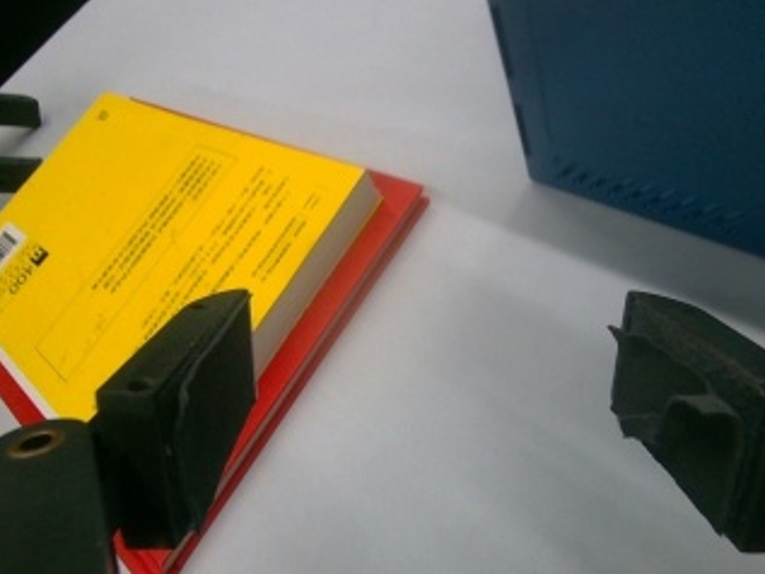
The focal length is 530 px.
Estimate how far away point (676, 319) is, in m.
0.083
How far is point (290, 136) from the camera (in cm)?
27.7
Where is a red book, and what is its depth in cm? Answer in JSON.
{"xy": [363, 264], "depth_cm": 20.4}
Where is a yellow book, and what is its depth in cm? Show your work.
Position in the image: (170, 208)
Opposite edges: (38, 398), (262, 140)
Size in pixels = sqrt((262 - 38)^2 + (398 - 140)^2) = 342 px
Actual size ≈ 14.3 cm
Distance = focal length * actual size / size in pixels = 530 * 14.3 / 342 = 22.2 cm
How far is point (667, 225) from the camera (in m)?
0.174
